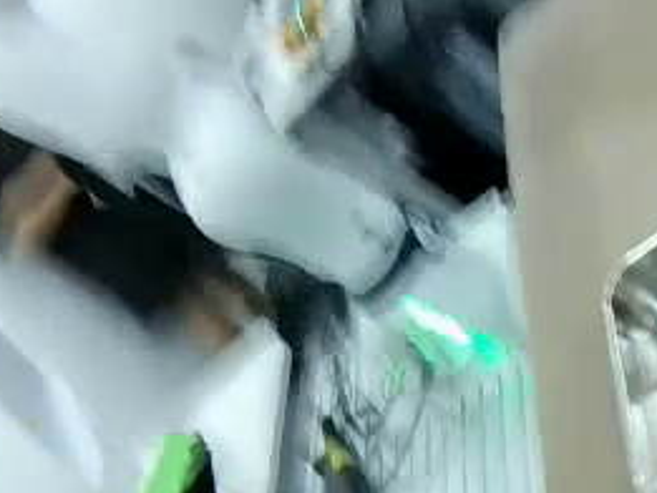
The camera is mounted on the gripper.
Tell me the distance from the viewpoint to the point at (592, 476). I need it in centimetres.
Depth: 58.6 cm.
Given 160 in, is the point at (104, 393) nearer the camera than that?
yes
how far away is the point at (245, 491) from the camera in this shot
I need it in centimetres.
About 128.2 cm.
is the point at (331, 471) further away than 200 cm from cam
no
